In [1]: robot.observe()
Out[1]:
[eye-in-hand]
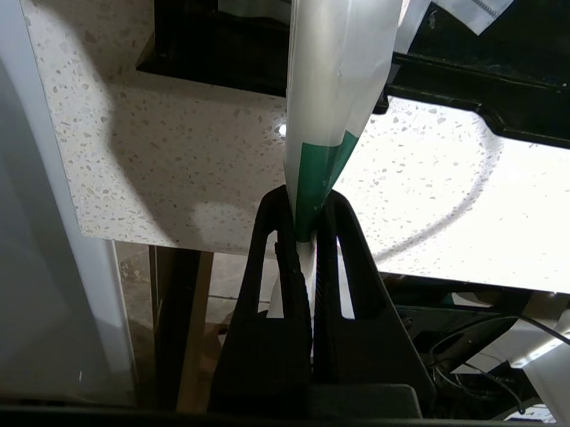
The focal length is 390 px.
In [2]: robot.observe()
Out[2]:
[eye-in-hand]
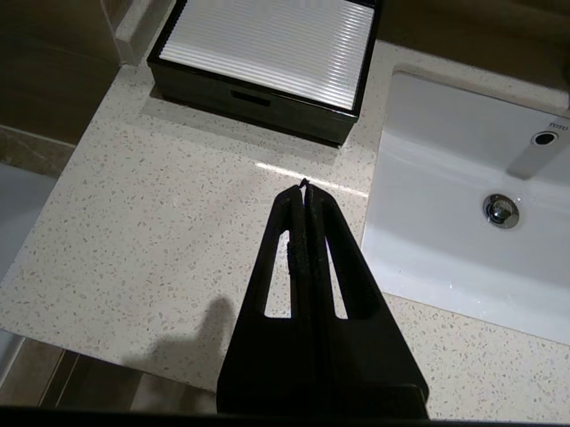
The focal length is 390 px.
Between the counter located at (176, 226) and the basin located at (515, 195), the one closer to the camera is the counter.
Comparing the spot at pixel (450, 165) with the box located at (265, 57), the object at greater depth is the spot at pixel (450, 165).
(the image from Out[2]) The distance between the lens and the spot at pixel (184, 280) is 36.0cm.
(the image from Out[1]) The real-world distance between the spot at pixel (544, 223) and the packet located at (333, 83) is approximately 25.0cm.
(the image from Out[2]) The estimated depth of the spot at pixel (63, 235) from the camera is 36.3cm.
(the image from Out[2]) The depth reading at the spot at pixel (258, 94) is 37.5cm.
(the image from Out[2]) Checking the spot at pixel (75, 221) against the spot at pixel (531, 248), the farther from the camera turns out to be the spot at pixel (531, 248).
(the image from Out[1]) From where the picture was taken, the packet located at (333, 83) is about 9.1cm away.
